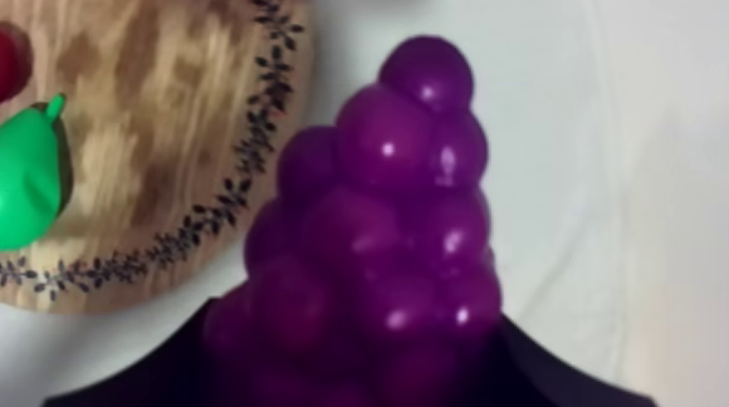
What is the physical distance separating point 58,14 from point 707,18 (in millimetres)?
425

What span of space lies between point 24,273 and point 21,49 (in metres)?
0.13

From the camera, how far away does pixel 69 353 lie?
0.873 ft

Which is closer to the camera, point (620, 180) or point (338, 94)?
point (338, 94)

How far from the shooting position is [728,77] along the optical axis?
0.878ft

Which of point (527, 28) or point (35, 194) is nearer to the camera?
point (35, 194)

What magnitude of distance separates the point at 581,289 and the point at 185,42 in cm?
35.5

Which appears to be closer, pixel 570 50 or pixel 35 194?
pixel 35 194

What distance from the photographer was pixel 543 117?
0.34 meters

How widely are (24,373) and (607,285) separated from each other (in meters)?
0.47

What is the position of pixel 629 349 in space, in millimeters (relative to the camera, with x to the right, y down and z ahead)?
(265, 147, 423)

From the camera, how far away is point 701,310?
34.1cm

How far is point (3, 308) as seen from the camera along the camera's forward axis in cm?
24.7

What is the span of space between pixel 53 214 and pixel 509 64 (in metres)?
0.30

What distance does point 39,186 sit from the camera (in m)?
0.21

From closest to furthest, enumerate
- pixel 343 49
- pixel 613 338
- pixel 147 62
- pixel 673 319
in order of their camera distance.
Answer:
pixel 147 62 < pixel 343 49 < pixel 673 319 < pixel 613 338

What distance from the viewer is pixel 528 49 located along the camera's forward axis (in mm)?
322

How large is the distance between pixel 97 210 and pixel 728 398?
1.697ft

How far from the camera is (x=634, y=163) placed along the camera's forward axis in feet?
1.21

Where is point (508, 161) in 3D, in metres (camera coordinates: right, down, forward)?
(0.102, -0.030, 0.334)

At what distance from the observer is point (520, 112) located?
1.082 ft

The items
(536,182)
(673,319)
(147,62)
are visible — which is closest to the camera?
(147,62)

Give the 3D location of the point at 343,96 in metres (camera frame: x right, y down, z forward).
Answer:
(-0.012, -0.065, 0.290)
